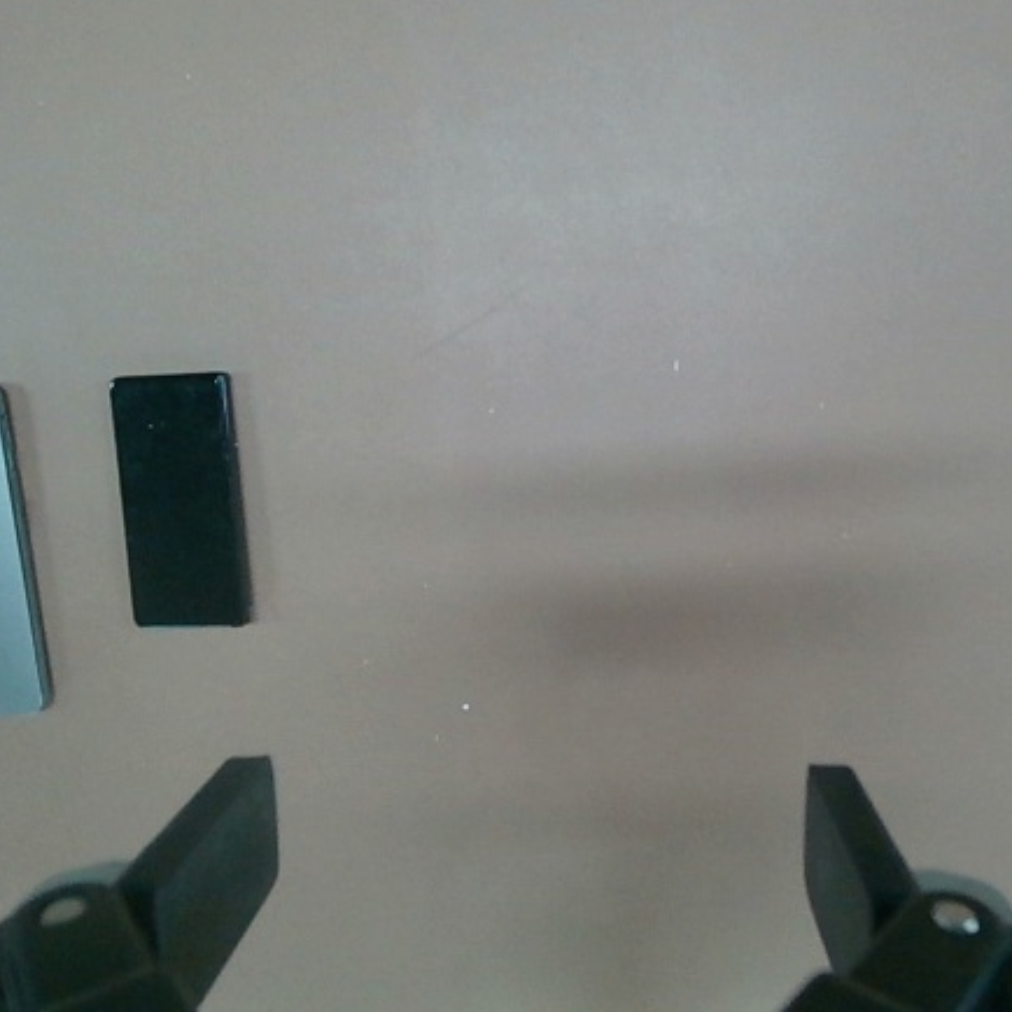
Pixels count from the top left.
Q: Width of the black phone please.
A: 77 millimetres
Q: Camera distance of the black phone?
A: 546 millimetres
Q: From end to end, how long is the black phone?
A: 154 millimetres
